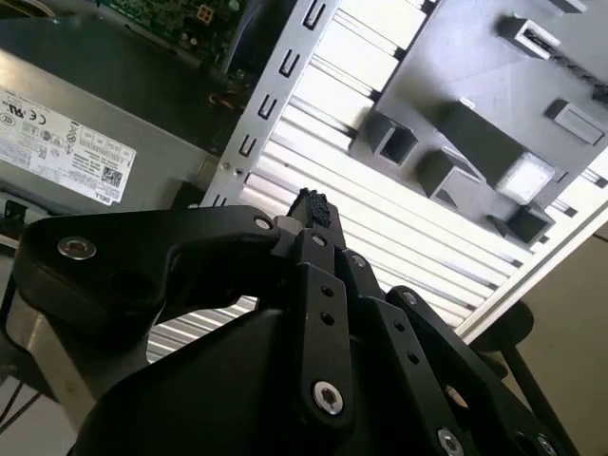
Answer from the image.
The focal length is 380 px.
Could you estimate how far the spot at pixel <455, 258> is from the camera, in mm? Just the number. 436
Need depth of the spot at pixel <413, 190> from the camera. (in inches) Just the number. 15.2
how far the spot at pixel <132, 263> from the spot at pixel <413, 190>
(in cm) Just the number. 35.0
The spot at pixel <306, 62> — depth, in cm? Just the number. 16.7
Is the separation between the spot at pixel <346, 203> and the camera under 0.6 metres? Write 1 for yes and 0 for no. 1
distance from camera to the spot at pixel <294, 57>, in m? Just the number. 0.166
